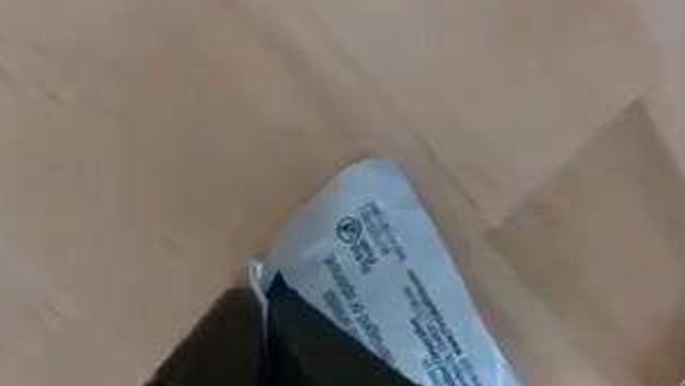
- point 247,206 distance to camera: 97 mm
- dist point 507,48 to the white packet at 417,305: 37 mm
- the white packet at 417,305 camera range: 104 mm
